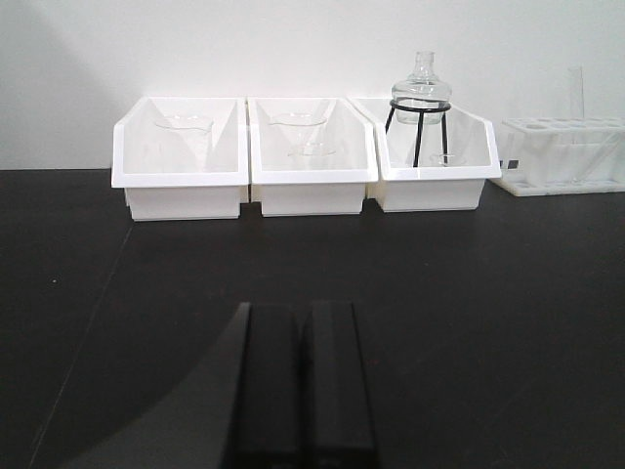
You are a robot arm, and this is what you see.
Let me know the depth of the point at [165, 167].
68.8 cm
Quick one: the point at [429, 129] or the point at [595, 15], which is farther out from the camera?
The point at [595, 15]
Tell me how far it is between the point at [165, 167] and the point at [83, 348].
35.3 cm
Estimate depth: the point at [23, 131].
74.2 cm
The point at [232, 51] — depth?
73.2 cm
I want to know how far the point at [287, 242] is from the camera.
55.6 cm
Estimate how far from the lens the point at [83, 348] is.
38.1 cm
